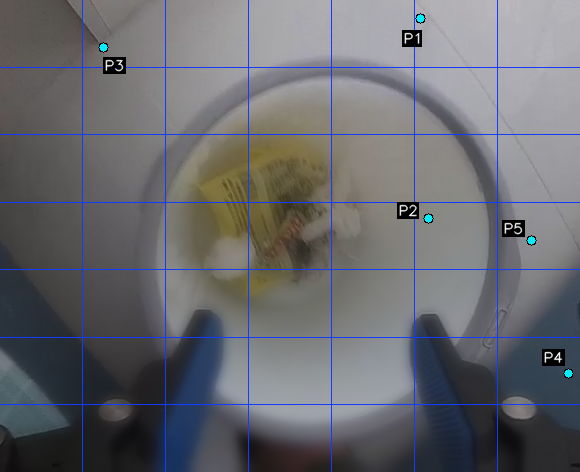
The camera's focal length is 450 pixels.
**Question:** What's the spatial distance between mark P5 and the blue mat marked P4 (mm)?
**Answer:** 177 mm.

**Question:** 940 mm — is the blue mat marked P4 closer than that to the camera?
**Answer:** Yes.

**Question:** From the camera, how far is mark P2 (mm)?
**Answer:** 301 mm.

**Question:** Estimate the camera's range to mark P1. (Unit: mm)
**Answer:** 435 mm.

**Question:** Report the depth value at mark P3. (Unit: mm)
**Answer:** 385 mm.

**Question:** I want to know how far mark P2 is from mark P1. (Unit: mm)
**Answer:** 268 mm.

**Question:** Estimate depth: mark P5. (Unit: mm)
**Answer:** 491 mm.

